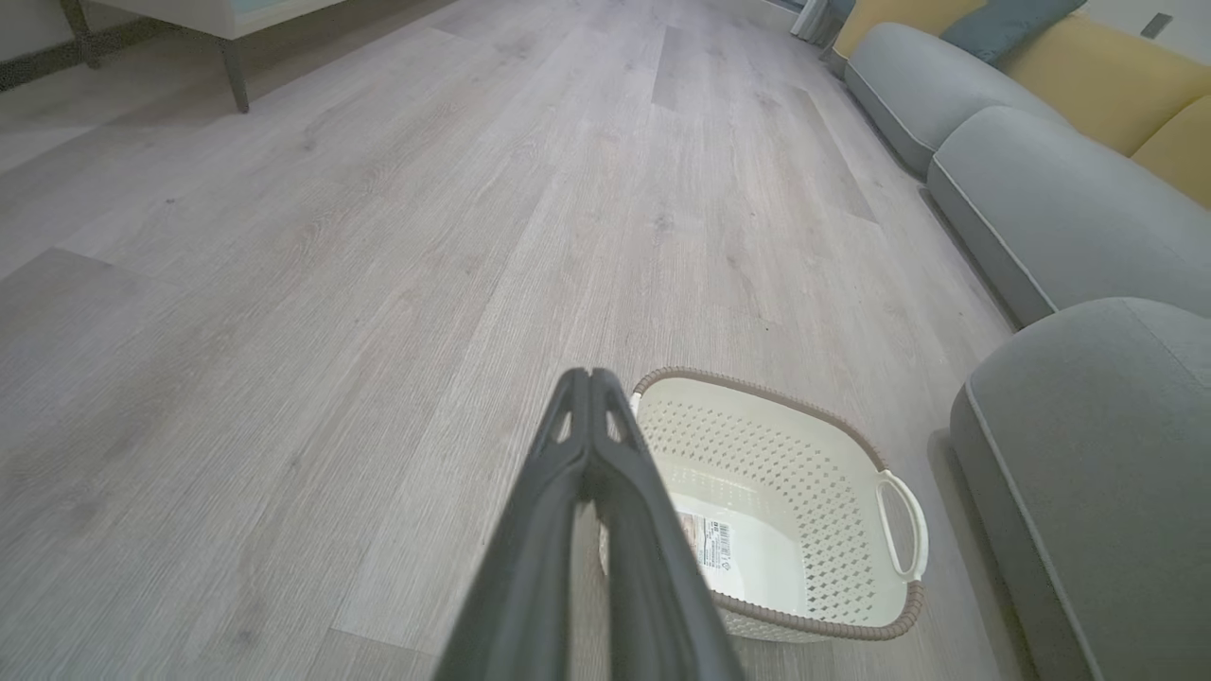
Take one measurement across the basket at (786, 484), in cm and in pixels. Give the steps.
Physical span ≈ 25.6 cm
Edges: (743, 382), (853, 639)
Apparent span = √((853 - 743)² + (639 - 382)²) = 280 px
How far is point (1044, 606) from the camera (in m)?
0.512
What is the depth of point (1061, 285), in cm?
103.1
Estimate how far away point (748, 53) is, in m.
2.516
